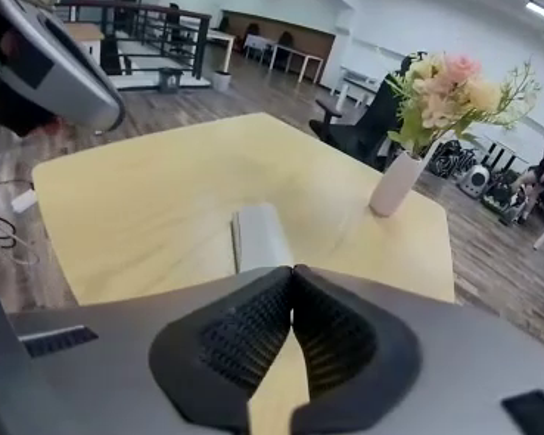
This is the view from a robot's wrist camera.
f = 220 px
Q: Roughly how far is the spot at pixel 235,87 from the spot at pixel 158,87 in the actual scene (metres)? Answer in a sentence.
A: As the crow flies, the spot at pixel 235,87 to the spot at pixel 158,87 is 1.30 metres.
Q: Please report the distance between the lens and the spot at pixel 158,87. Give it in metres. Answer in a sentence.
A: The distance from the camera to the spot at pixel 158,87 is 2.37 metres.
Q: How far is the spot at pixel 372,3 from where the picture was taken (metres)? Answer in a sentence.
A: The distance between the lens and the spot at pixel 372,3 is 3.12 metres.
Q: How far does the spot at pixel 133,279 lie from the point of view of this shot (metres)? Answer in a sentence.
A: The distance from the camera to the spot at pixel 133,279 is 0.23 metres.
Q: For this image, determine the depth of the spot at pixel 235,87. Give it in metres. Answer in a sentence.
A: The camera depth at the spot at pixel 235,87 is 3.22 metres.
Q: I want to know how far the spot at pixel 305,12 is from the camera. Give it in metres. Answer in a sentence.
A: Looking through the camera, the spot at pixel 305,12 is about 3.91 metres away.
